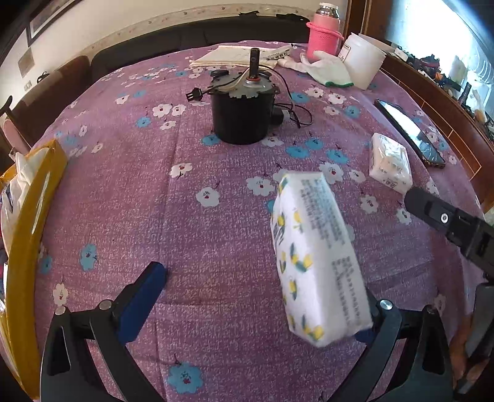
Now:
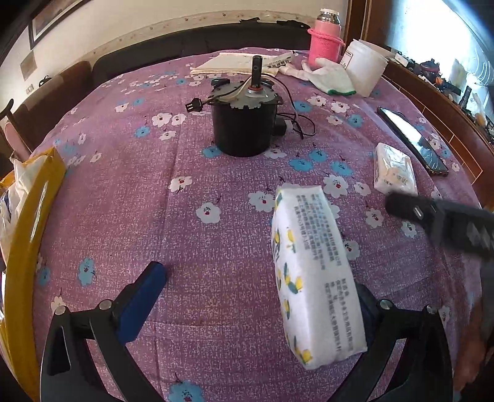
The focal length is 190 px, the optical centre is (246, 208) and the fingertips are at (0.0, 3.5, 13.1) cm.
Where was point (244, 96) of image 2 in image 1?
[242, 86]
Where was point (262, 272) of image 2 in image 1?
[259, 252]
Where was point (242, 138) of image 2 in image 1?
[240, 127]
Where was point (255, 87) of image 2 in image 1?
[253, 78]
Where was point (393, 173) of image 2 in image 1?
[388, 162]
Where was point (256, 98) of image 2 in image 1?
[254, 88]
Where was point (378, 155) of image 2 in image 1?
[373, 144]
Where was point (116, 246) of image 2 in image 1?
[118, 231]
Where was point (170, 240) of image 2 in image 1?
[171, 223]
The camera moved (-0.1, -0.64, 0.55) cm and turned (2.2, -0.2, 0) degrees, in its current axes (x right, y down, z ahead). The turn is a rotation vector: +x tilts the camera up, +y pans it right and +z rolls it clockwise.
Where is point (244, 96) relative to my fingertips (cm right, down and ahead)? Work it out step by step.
Match in image 1: (242, 86)
Lens distortion: too large to triangulate
Estimated depth ≈ 13.4 cm
Right of the camera ≈ -0.1 cm
Down from the camera ≈ -9.0 cm
From the fingertips = (right, down, depth) − fingertips = (-0.1, -9.0, 13.4) − (0.0, 3.5, 13.1) = (-0.1, -12.5, 0.3) cm
Would the fingertips close on that exact spot? no
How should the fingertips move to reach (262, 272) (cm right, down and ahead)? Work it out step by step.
Match in image 1: (259, 252)
Lens distortion: too large to triangulate
Estimated depth ≈ 11.2 cm
Right of the camera = (x − centre x) × depth / focal length = (262 − 246) × 11.2 / 190 = 0.9 cm
Down from the camera = (y − centre y) × depth / focal length = (272 − 208) × 11.2 / 190 = 3.8 cm
From the fingertips = (right, down, depth) − fingertips = (0.9, 3.8, 11.2) − (0.0, 3.5, 13.1) = (0.9, 0.3, -1.9) cm
Would the fingertips close on that exact spot? yes
